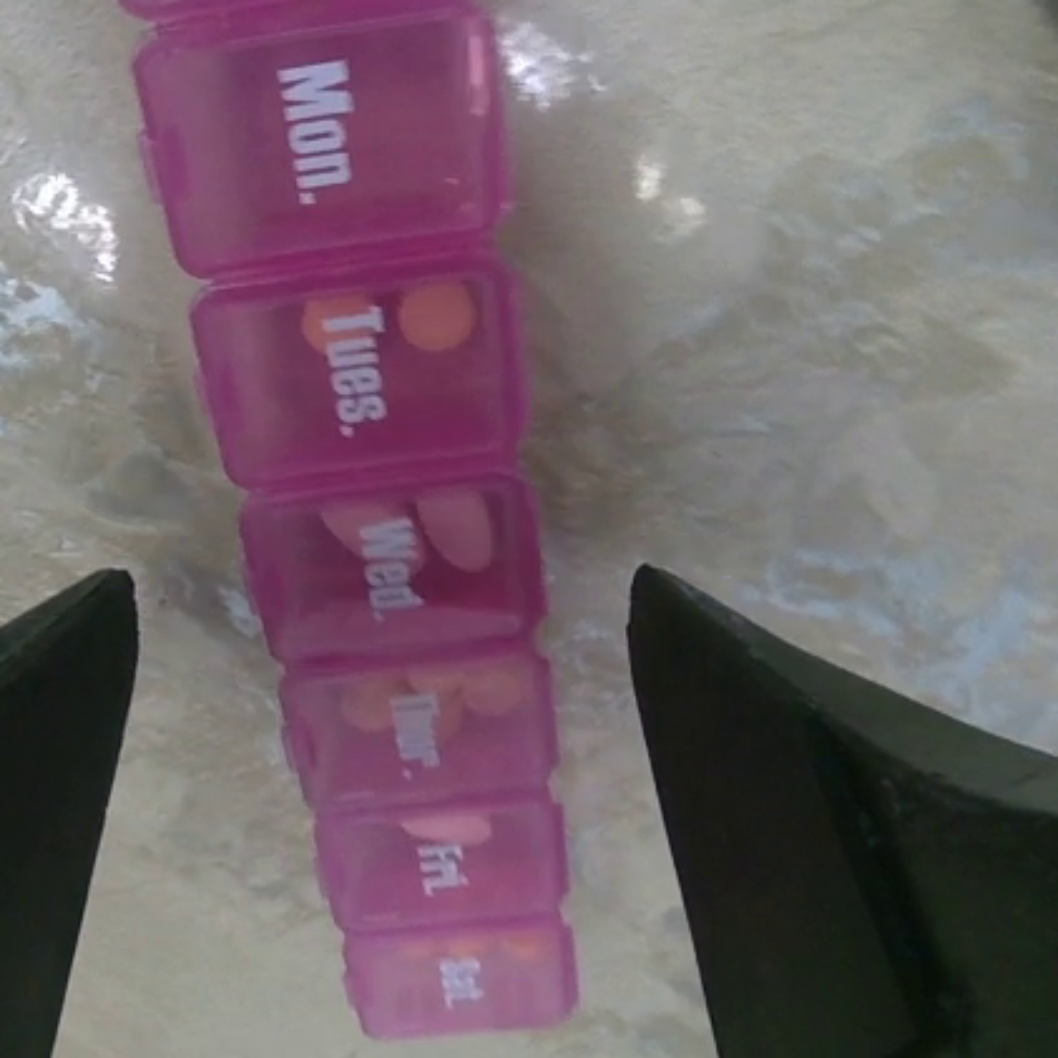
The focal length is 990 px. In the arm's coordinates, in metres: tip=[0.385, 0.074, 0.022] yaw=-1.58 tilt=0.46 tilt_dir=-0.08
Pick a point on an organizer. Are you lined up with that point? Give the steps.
Organizer: at (315, 79)
Where the gripper would land: (379, 589)
Gap right in the picture ≈ -0.007 m
Gap up in the picture ≈ 0.073 m
Picture right, in the arm's axes = (cos(yaw), sin(yaw)) = (cos(-1.58), sin(-1.58)) = (-0.009, -1.000)
Picture up, in the arm's axes = (-sin(yaw), cos(yaw)) = (1.000, -0.009)
Move = gap right × picture right + gap up × picture up = -0.007 × (-0.009, -1.000) + 0.073 × (1.000, -0.009) = (0.073, 0.006) m
Target = tip + move = (0.385, 0.074) + (0.073, 0.006) = (0.458, 0.080) m
Distance to move = √(0.073² + 0.006²) = 0.073 m
Lined up (within 0.02 m)? 0.073 ≥ 0.02, so no
